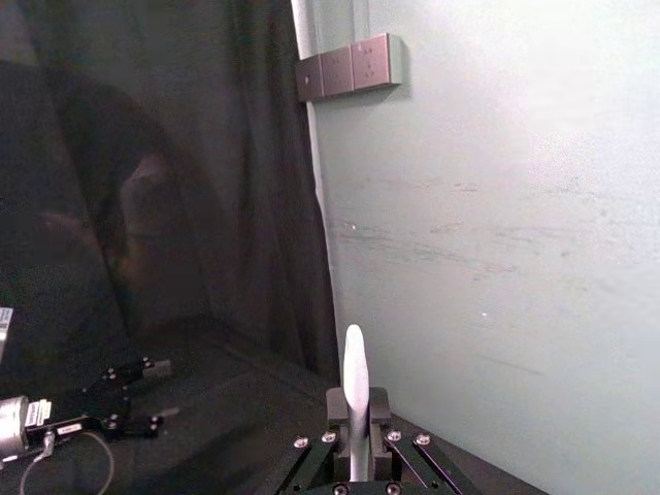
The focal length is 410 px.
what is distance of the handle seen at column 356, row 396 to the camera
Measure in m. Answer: 0.147 meters or so.
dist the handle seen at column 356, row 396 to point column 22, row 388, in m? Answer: About 0.880 meters, straight-line.
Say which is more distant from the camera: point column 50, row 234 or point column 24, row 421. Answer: Point column 50, row 234, by depth.
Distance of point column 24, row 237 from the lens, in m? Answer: It's roughly 0.756 meters from the lens.
